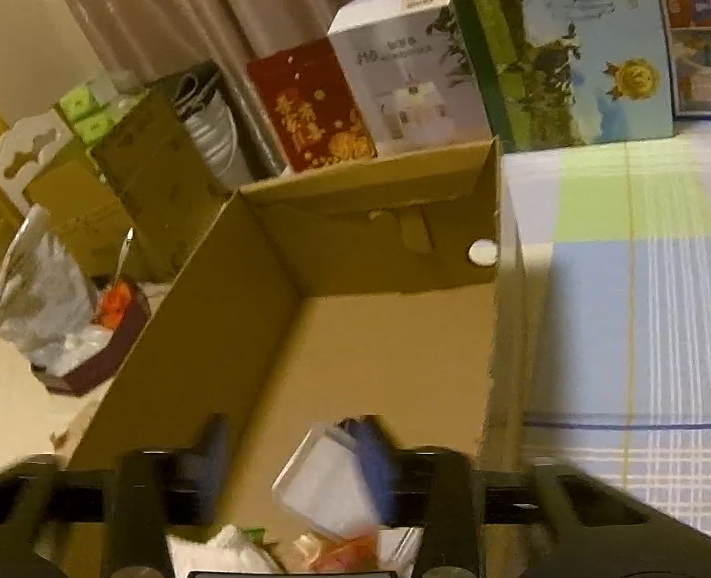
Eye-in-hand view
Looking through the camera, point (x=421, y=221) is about 0.392 meters away.
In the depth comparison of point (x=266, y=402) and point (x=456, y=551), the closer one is point (x=456, y=551).
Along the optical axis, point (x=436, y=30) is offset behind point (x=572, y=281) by 0.072 meters.
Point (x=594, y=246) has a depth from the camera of 0.413 meters.
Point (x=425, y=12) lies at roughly 0.457 meters from the camera.
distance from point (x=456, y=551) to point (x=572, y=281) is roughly 0.370 meters
